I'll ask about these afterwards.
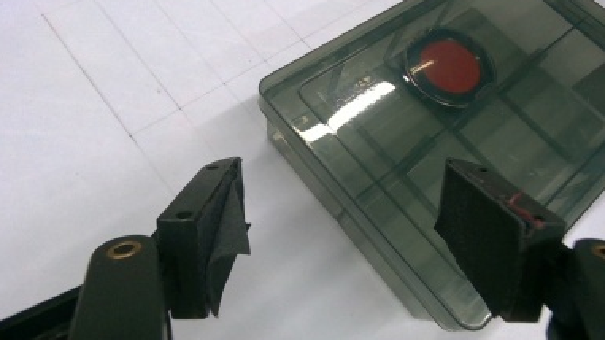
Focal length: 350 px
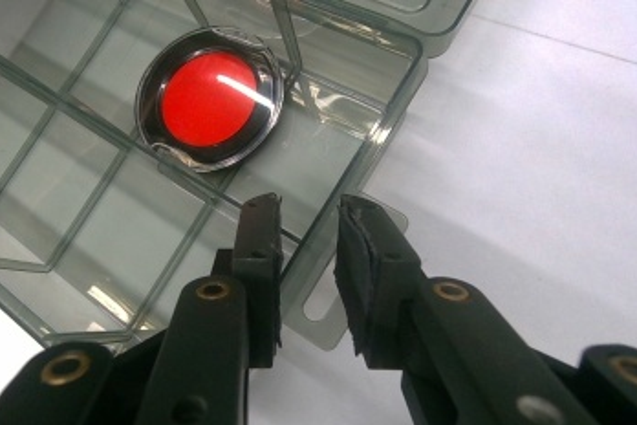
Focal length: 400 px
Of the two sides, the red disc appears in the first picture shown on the right.
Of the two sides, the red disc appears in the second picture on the left.
